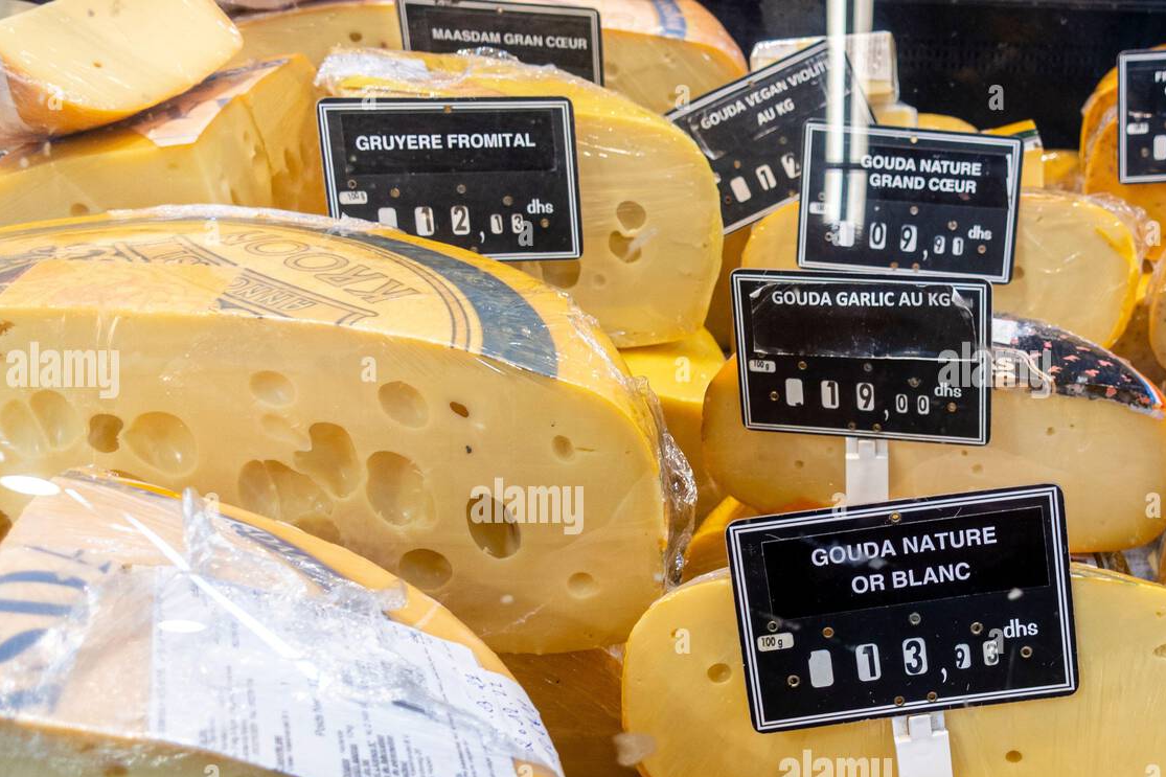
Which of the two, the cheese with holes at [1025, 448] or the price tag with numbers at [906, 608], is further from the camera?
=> cheese with holes
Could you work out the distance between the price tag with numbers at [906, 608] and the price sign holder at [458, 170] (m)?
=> 0.323
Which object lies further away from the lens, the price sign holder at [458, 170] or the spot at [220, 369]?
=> price sign holder at [458, 170]
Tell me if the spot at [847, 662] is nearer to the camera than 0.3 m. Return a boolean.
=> False
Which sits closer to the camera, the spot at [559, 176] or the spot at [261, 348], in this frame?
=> spot at [261, 348]
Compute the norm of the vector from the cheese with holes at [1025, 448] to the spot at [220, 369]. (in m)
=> 0.348
